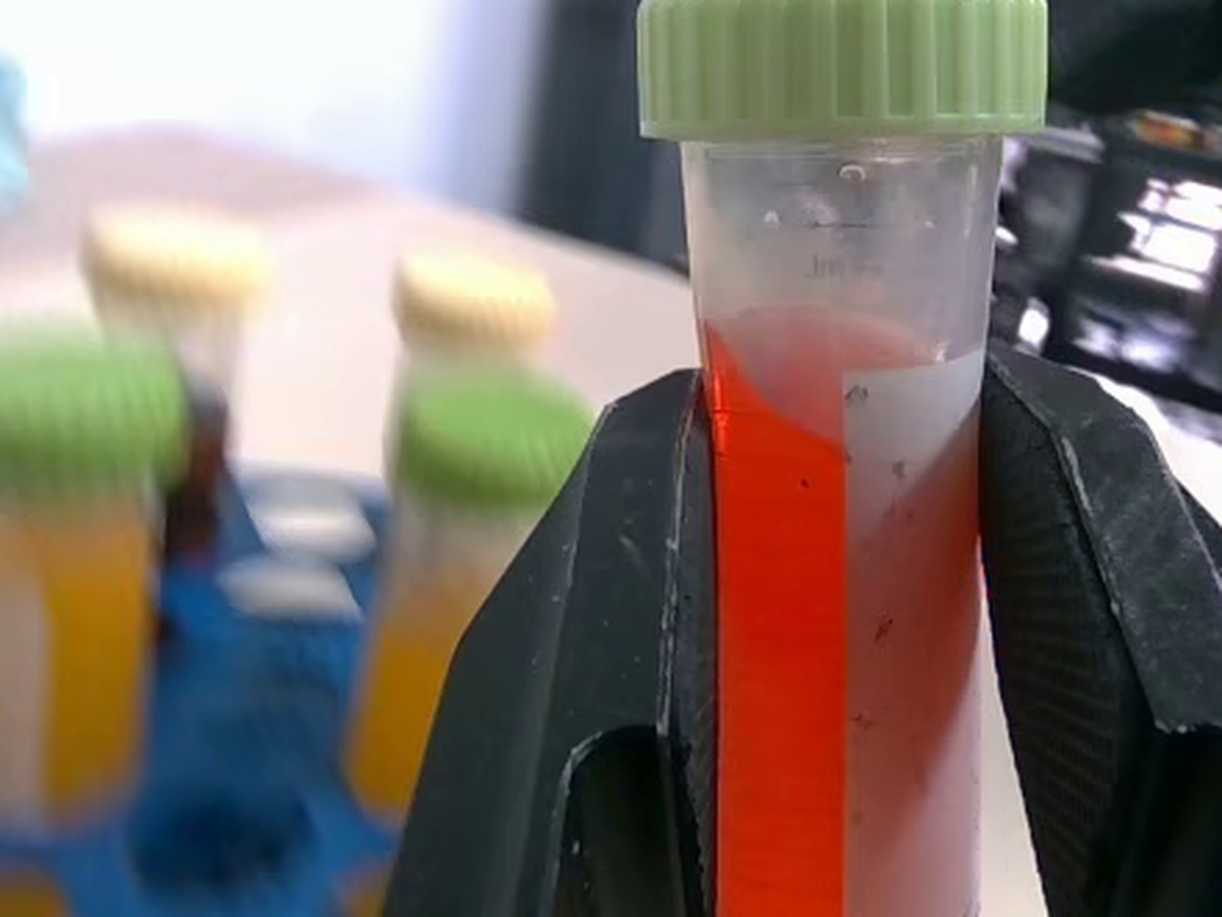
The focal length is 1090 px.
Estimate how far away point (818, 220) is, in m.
0.082
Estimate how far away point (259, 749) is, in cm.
19.4
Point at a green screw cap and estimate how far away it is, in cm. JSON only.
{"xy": [807, 54], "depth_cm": 7.7}
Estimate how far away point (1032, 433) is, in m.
0.079
